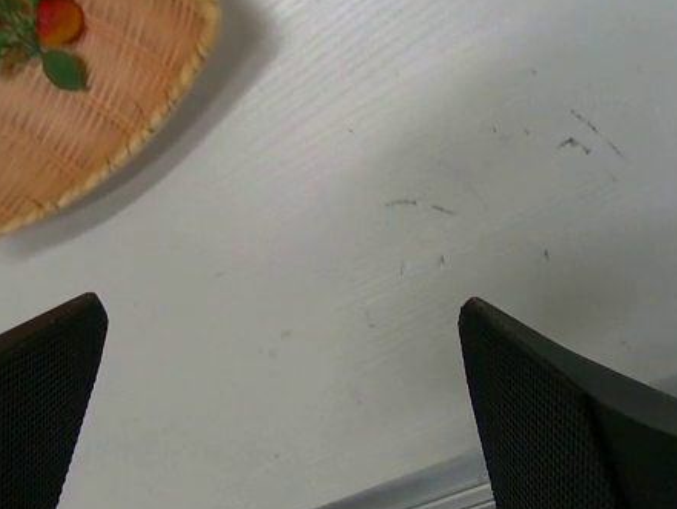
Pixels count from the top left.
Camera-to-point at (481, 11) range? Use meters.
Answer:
Maybe 0.283 m.
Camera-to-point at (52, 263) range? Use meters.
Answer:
Maybe 0.375 m.
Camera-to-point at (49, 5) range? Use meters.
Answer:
Maybe 0.309 m.
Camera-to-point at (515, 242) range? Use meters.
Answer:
Maybe 0.307 m.
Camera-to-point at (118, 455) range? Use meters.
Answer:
Maybe 0.403 m.
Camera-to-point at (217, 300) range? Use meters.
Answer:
Maybe 0.354 m.
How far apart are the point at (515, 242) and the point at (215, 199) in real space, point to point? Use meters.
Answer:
Straight line: 0.163 m.
